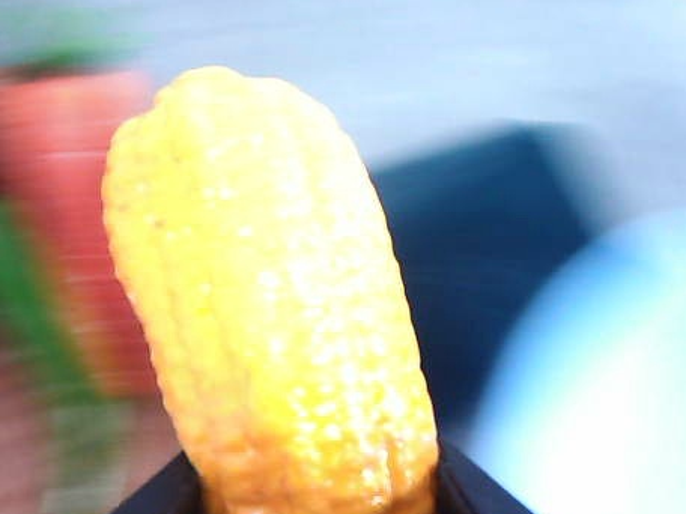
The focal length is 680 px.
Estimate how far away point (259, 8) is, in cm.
43.7
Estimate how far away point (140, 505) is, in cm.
9.7
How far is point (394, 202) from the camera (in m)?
0.420
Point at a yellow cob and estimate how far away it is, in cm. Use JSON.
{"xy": [276, 371], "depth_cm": 8.9}
